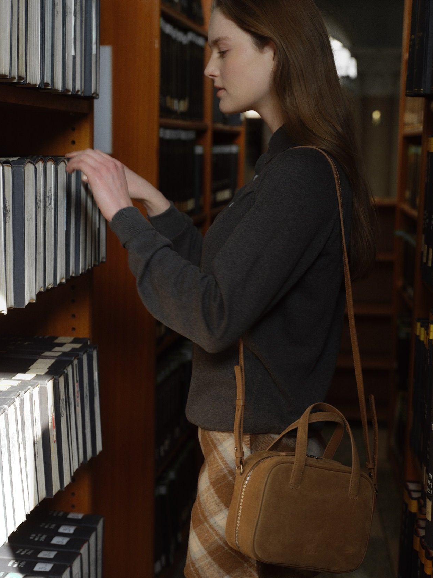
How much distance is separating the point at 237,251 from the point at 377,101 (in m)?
5.11

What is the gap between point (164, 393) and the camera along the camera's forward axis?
2.36m

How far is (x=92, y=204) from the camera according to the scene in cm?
143

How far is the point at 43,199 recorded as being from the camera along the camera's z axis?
1.20 m

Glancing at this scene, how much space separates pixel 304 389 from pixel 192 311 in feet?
0.87

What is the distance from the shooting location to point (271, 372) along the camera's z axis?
1.17m

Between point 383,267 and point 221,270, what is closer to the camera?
point 221,270

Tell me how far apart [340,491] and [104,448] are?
1.23 m

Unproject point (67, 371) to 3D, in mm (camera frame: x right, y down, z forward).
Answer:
(-290, 161, 1344)

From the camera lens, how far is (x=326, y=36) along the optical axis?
1230mm

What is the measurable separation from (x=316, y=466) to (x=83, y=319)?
683mm

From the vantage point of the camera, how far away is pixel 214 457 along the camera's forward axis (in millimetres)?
1211

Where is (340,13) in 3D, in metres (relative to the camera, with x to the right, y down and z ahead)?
(0.99, -2.19, 5.56)

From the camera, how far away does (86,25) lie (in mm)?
1362

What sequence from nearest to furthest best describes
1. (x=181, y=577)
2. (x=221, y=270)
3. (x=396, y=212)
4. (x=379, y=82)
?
(x=221, y=270)
(x=181, y=577)
(x=396, y=212)
(x=379, y=82)

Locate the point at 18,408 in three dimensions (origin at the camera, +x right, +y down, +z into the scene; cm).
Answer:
(-33, 20, 113)

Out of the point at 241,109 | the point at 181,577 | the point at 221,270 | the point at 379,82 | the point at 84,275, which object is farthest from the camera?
the point at 379,82

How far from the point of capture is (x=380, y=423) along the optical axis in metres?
4.12

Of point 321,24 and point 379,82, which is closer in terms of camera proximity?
point 321,24

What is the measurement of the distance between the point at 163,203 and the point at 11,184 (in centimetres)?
44

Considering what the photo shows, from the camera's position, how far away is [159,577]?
229 centimetres

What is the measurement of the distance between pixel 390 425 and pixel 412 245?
3.26 ft
